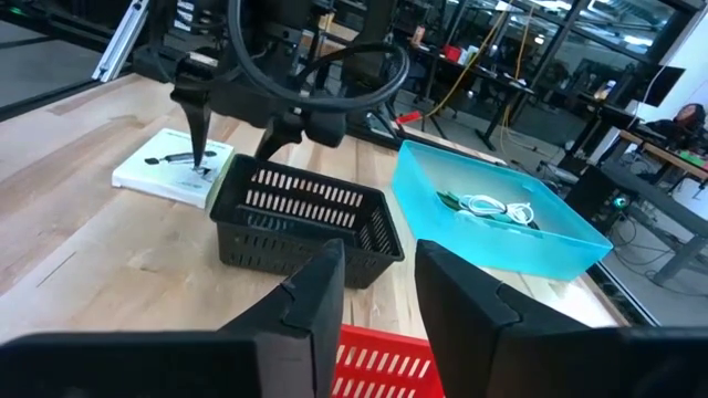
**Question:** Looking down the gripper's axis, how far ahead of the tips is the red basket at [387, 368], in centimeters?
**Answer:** 7.5 cm

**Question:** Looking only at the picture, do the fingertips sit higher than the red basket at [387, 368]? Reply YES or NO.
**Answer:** YES

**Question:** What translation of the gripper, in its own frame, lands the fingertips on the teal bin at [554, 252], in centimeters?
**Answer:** right by 23.5 cm, down by 16.0 cm, forward by 28.7 cm

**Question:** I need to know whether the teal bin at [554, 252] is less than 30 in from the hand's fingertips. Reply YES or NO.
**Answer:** YES

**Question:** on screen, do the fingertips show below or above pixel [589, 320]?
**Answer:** above

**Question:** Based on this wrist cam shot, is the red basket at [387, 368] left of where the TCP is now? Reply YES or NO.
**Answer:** NO

